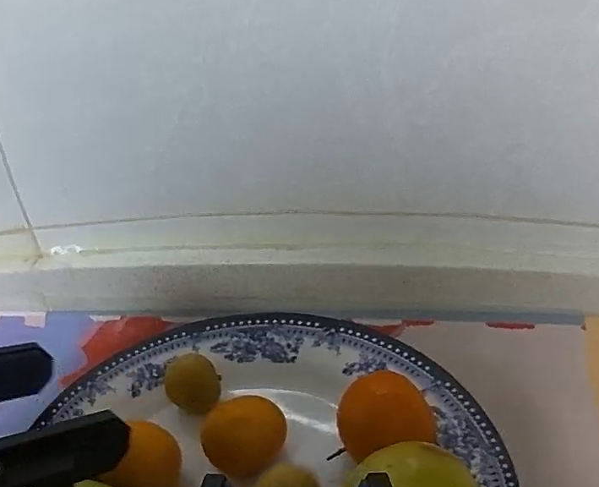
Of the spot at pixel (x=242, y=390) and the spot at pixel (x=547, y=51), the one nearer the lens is the spot at pixel (x=547, y=51).
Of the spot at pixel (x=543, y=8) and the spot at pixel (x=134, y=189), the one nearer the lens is the spot at pixel (x=543, y=8).
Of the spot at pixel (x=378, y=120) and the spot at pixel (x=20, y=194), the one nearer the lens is the spot at pixel (x=378, y=120).
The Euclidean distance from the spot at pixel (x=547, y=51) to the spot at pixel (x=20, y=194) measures 28.1 cm.
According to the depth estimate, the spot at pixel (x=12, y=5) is 21.0 cm from the camera.
